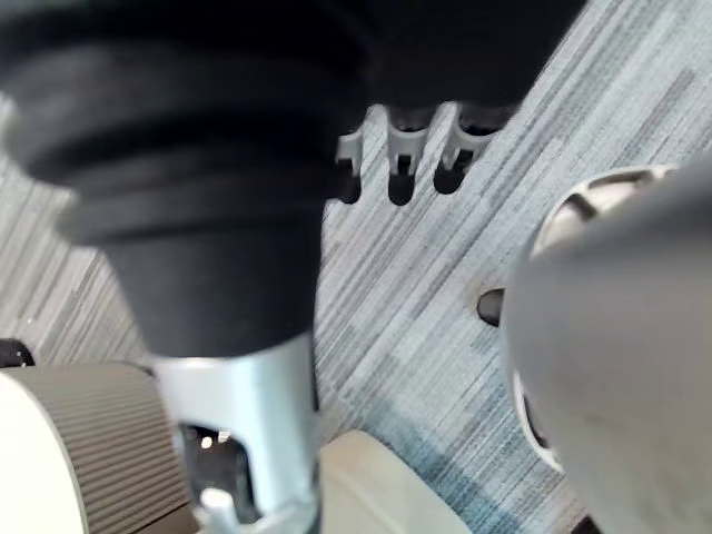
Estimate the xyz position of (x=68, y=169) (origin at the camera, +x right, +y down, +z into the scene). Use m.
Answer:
(-0.034, -0.014, 0.040)

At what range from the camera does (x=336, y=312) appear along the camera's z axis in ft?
2.188

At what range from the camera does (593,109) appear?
544mm

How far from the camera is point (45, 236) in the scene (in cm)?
108.5

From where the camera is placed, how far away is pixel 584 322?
0.162 m

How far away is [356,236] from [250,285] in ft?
2.065

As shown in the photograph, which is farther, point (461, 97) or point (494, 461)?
point (494, 461)

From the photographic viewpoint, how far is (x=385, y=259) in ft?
2.108

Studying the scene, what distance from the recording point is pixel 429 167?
632 mm

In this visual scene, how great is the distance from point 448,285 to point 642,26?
531mm

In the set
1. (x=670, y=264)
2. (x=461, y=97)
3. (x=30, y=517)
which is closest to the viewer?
(x=461, y=97)

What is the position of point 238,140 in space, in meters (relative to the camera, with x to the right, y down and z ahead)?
(-0.014, -0.018, 0.043)

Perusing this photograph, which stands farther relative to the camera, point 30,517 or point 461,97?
point 30,517

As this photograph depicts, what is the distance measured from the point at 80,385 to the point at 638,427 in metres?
0.838

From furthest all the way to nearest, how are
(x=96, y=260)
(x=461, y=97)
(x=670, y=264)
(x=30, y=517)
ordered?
(x=96, y=260), (x=30, y=517), (x=670, y=264), (x=461, y=97)

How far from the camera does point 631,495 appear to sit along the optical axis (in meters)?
0.138

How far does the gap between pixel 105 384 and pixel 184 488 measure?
0.895 ft

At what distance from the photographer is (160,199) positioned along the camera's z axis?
0.136 feet

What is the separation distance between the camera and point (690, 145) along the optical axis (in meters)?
0.491

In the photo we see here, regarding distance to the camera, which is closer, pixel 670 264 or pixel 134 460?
pixel 670 264

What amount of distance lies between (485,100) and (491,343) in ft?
1.814

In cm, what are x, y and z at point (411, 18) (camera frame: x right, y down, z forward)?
(1.1, -4.3, 5.5)

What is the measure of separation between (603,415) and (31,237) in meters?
1.546
